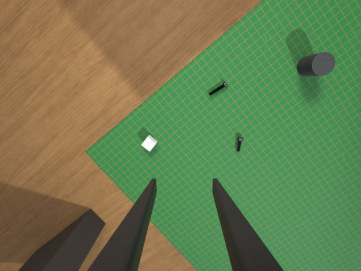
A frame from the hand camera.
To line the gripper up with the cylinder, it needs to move 18.2 cm right.
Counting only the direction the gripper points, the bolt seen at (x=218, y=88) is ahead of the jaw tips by 21.3 cm.
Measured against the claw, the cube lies left.
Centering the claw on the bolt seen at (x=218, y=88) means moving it 5.5 cm right and 5.9 cm up.
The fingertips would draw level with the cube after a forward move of 20.3 cm.
